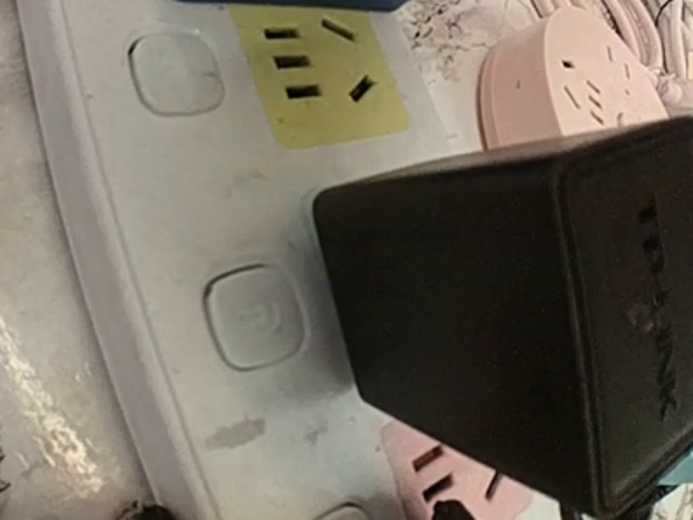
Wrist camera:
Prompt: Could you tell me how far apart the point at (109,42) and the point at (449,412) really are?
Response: I'd say 7.4 cm.

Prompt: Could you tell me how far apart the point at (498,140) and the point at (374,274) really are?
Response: I'd say 11.4 cm.

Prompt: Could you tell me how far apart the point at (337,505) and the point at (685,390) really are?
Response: I'd say 5.8 cm.

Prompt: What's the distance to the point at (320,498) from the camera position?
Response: Roughly 8.9 cm.

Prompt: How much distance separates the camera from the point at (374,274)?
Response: 7.9 cm.

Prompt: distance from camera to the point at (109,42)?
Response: Roughly 8.4 cm from the viewpoint.

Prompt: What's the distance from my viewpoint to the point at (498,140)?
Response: 17.7 cm.

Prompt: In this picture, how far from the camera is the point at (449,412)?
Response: I'd say 6.8 cm.

